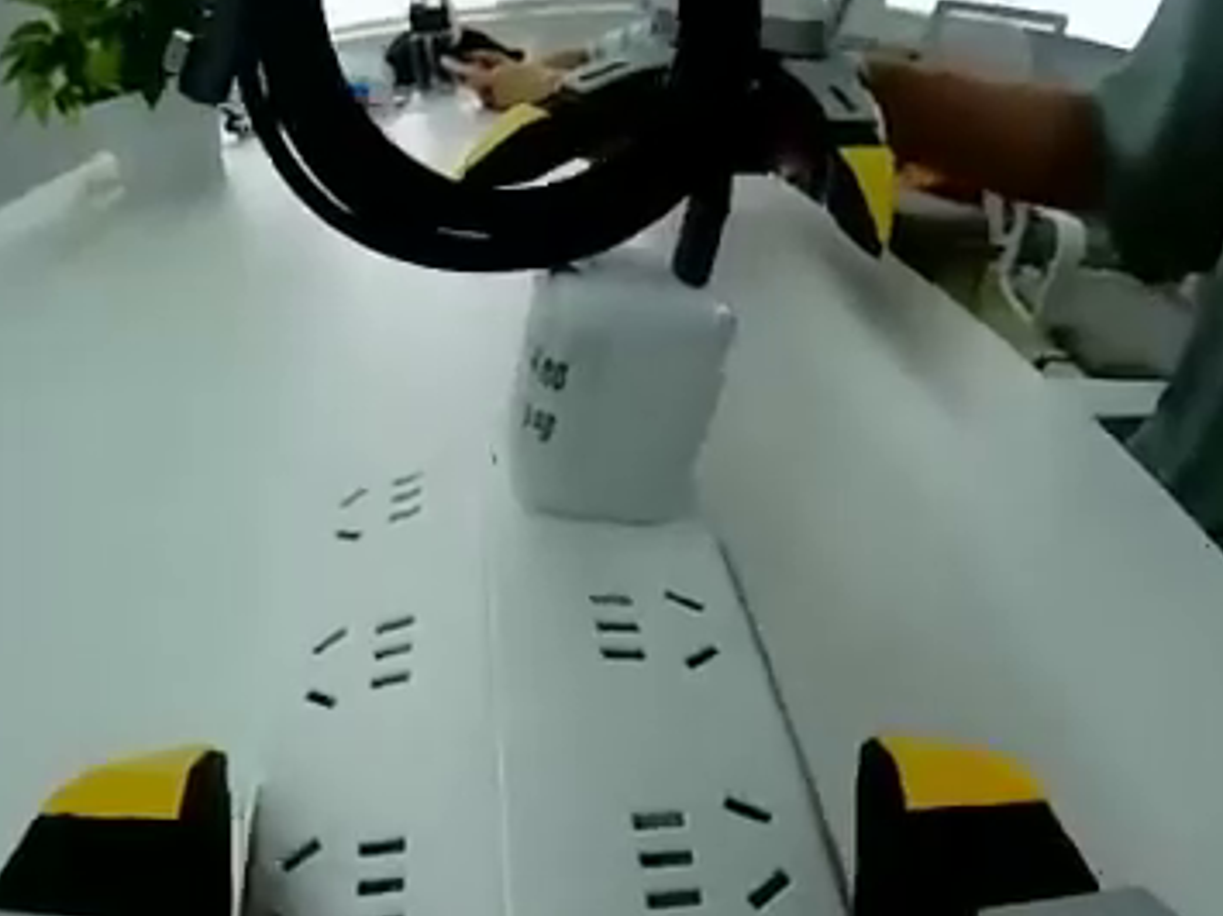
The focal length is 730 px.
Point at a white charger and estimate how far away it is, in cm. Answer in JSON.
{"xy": [618, 401], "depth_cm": 13.8}
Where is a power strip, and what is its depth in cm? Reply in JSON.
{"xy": [528, 828], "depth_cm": 9.4}
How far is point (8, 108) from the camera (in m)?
1.805
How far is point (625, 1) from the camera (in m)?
1.877
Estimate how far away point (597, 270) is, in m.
0.136
